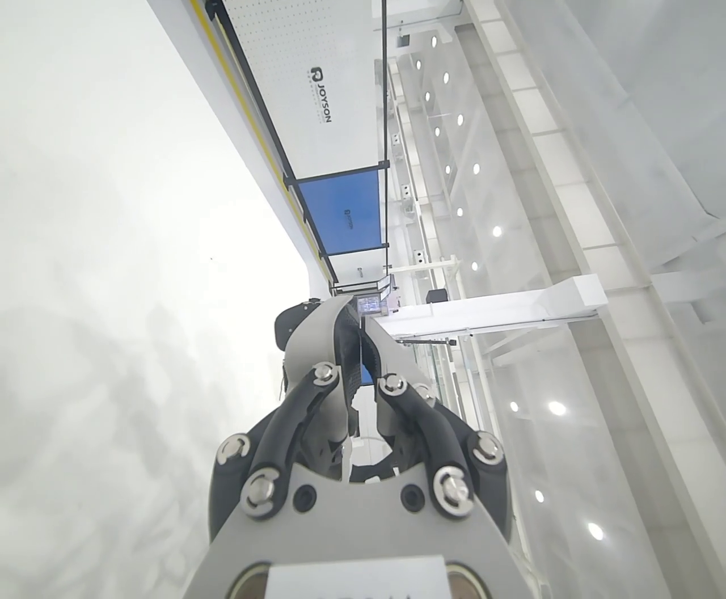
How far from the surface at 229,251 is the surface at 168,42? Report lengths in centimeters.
Around 22.6 centimeters.
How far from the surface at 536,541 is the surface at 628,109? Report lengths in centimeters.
Around 657.1 centimeters.
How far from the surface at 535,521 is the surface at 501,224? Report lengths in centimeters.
Around 532.0 centimeters.
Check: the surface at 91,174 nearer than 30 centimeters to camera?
Yes.
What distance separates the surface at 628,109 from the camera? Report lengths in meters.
Around 2.719 meters.
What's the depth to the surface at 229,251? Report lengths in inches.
Its depth is about 13.8 inches.
